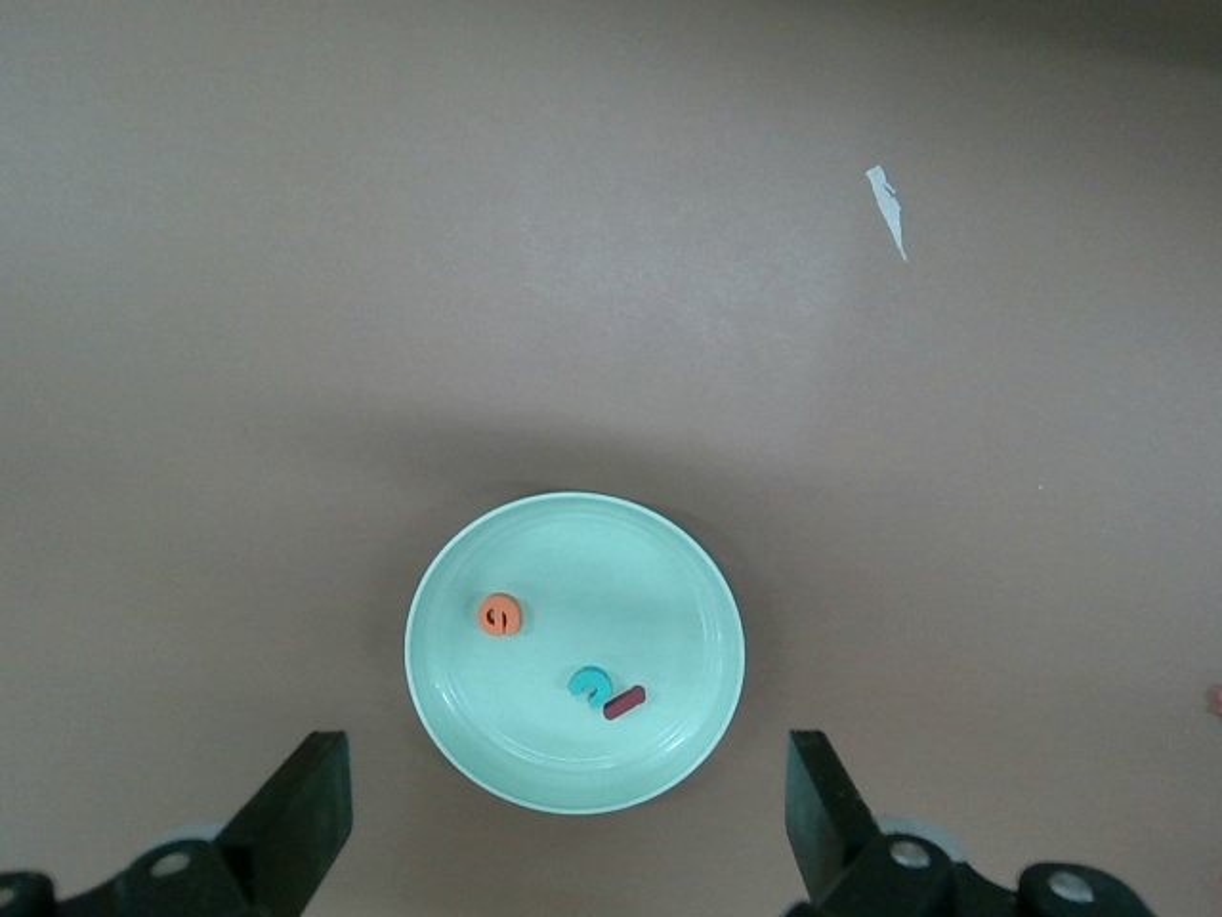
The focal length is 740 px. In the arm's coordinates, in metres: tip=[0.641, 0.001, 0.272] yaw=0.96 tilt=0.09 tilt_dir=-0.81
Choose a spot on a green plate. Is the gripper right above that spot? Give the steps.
Green plate: at (617, 591)
Going straight down, the gripper lands at: (607, 495)
Error right in the picture ≈ 0.005 m
Error up in the picture ≈ -0.063 m
Picture right, in the arm's axes = (cos(yaw), sin(yaw)) = (cos(0.96), sin(0.96)) = (0.574, 0.819)
Picture up, in the arm's axes = (-sin(yaw), cos(yaw)) = (-0.819, 0.574)
Move = error right × picture right + error up × picture up = 0.005 × (0.574, 0.819) + (-0.063) × (-0.819, 0.574) = (0.054, -0.032) m
Target = tip + move = (0.641, 0.001) + (0.054, -0.032) = (0.695, -0.031) m
Length of the move = √(0.054² + (-0.032)²) = 0.063 m
Lined up (within 0.02 m)? 0.063 ≥ 0.02, so no
